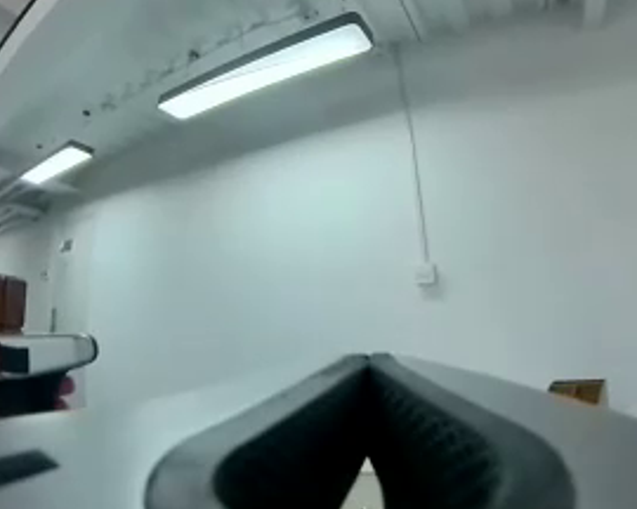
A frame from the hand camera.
How far from the camera would you say the surface at 470,253 is? [metres]
Answer:
~1.48 meters
Between the surface at 470,253 and the surface at 397,161, how far is it? [metres]
Answer:
~0.59 meters
Can you see whether the surface at 135,147 or the surface at 397,161 is farther from the camera?
Answer:
The surface at 135,147
Check: the surface at 152,137 nearer than 1 meter to camera? (yes/no)
Answer:
No
At what distance from the camera does the surface at 253,12 appear? [metres]
Answer:
~1.51 meters
I'd like the distance from the camera to the surface at 598,156. [metres]
Answer:
~1.20 meters
